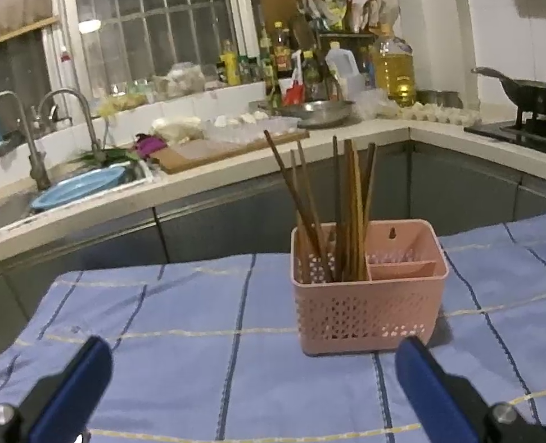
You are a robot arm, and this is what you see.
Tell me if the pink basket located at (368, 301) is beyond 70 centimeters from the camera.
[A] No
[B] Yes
[A] No
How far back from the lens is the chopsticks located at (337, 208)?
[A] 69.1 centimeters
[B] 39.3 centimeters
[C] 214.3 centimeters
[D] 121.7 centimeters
[B] 39.3 centimeters
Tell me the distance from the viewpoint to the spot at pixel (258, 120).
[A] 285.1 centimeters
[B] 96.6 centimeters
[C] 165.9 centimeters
[B] 96.6 centimeters
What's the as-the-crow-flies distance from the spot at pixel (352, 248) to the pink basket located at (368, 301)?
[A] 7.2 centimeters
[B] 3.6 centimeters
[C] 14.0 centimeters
[A] 7.2 centimeters
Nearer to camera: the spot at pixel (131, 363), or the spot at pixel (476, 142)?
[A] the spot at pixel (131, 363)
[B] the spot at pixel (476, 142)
[A] the spot at pixel (131, 363)
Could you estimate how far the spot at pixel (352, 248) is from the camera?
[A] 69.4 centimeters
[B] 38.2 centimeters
[B] 38.2 centimeters
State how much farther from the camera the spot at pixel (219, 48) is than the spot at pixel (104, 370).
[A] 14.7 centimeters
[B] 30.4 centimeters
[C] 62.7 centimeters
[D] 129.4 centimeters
[D] 129.4 centimeters
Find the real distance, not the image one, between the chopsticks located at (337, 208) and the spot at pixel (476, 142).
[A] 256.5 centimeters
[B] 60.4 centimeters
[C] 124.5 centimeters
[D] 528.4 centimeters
[B] 60.4 centimeters
